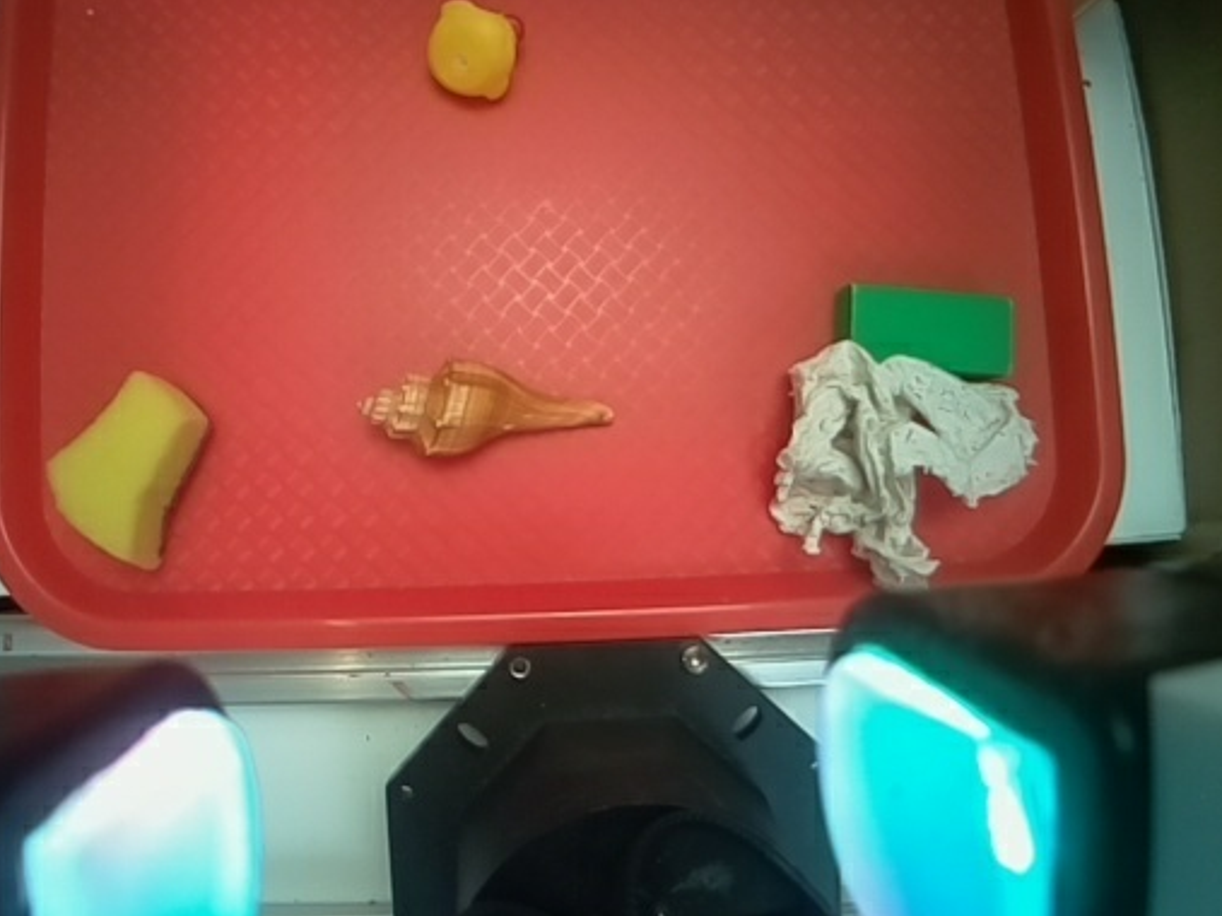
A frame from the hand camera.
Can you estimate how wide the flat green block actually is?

My estimate is 2.7 centimetres.

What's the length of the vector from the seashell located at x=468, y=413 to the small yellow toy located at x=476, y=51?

About 13.2 centimetres apart.

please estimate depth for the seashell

Close to 27.0 centimetres.

